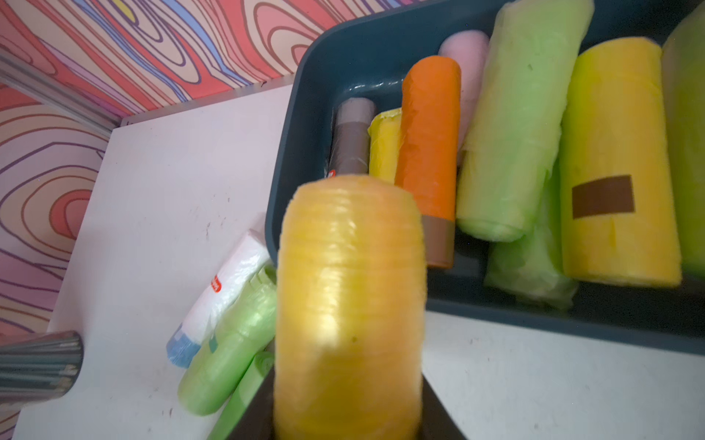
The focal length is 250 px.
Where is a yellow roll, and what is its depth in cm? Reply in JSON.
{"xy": [618, 216], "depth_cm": 12.9}
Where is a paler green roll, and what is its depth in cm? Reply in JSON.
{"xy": [512, 136], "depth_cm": 15.8}
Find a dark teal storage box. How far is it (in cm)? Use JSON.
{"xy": [358, 61], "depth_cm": 28.1}
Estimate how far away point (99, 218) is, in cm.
43.7
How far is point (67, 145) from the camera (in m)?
0.471
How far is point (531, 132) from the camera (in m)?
0.155
